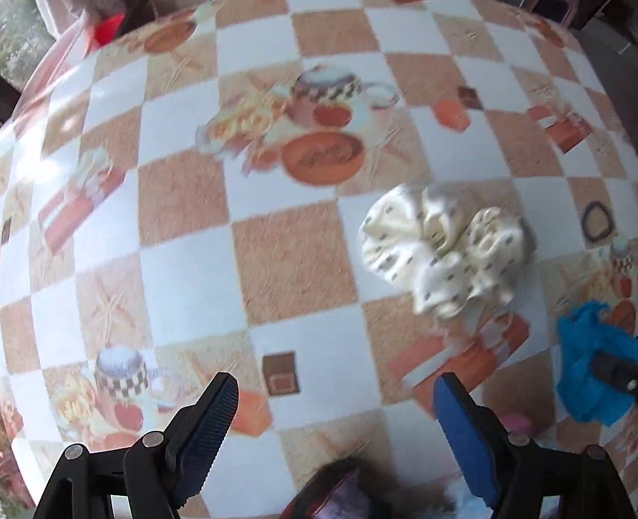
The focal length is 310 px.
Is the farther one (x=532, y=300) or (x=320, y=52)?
(x=320, y=52)

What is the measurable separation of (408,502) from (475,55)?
14.83 inches

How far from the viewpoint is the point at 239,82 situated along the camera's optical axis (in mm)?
201

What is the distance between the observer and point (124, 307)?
0.563 ft

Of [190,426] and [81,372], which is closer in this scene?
[190,426]

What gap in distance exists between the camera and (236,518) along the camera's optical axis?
0.14m

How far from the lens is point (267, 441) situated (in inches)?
6.20

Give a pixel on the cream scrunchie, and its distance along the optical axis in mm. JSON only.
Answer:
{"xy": [446, 252], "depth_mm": 156}

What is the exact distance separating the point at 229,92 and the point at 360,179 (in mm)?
122

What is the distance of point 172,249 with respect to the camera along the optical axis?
0.18 meters

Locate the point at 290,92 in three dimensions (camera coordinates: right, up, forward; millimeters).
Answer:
(-22, 123, 199)

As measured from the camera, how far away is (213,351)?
168 millimetres

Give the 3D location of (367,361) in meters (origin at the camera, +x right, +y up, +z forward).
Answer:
(0.028, -0.059, 0.167)

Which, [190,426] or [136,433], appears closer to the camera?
[190,426]

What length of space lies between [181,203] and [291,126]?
89 mm

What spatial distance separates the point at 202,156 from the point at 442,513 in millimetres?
282

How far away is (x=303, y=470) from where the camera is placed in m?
0.15

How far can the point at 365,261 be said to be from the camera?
178 millimetres
